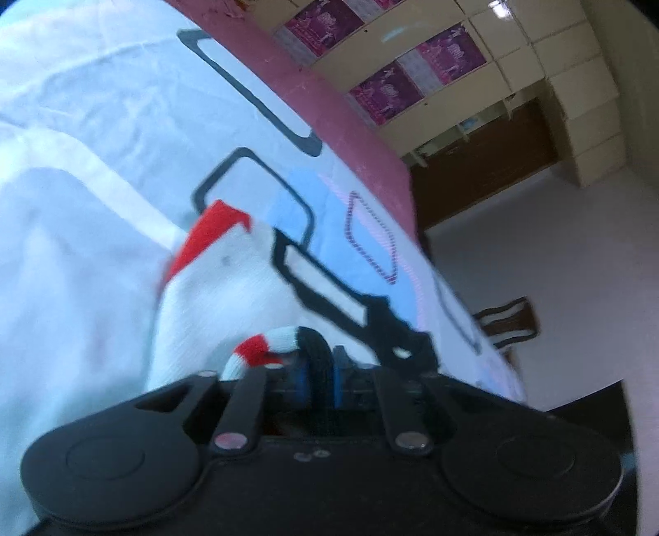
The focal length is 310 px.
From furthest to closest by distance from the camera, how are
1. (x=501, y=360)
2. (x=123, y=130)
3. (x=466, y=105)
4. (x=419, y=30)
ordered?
(x=466, y=105)
(x=419, y=30)
(x=501, y=360)
(x=123, y=130)

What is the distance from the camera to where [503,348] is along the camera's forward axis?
2.069 meters

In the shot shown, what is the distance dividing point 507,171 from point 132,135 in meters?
3.438

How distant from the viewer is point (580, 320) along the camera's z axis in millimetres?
1660

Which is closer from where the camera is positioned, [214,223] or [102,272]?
[102,272]

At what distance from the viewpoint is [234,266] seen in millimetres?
171

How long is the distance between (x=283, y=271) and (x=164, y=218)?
8.9 cm

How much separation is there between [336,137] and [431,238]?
262.3 cm

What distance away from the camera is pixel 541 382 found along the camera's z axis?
167.4 cm

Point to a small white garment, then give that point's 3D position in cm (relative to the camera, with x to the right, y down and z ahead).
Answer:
(214, 289), at (-5.8, 0.5, 15.8)

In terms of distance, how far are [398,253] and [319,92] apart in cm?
125.3

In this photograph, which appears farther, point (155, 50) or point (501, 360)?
point (501, 360)

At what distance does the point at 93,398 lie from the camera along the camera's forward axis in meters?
0.094

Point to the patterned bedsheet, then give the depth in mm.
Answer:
(103, 124), 139 mm

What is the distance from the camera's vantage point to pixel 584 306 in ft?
5.512

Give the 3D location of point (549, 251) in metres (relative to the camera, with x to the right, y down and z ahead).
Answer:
(2.024, -0.252, 2.175)

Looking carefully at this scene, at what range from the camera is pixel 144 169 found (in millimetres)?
159

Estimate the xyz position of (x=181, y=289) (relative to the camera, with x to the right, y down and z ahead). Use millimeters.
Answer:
(-71, 5, 145)

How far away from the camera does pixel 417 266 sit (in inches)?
18.74

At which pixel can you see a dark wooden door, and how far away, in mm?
[486,165], 2689 mm
